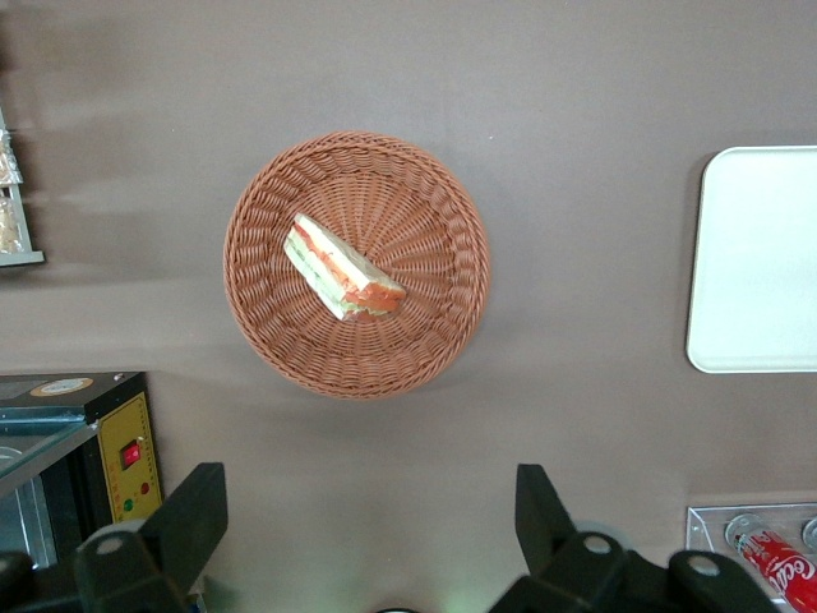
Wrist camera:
Estimate the distance from the camera to the cream tray at <761, 254>. Use inches. Round it. Leave out the unit.
Answer: 23
Measure the width of the reddish-brown wicker basket at <434, 216> from the image. Use inches. Round it. Leave out the unit.
Answer: 11
Point to the red switch, then give the depth in inches.
Answer: <132, 454>, 23 inches
At which pixel can you see the sandwich, and how far away, in inches?
Answer: <341, 268>, 19 inches
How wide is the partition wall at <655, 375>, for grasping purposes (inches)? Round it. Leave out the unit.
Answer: no partition wall in this image
